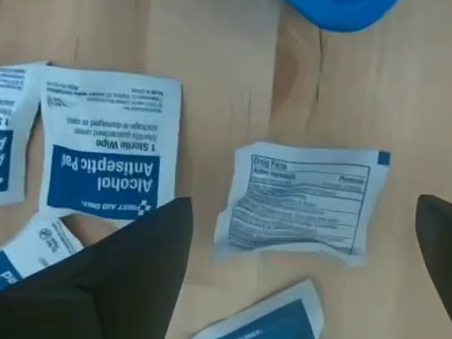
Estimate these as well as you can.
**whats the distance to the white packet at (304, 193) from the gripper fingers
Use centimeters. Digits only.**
1.2

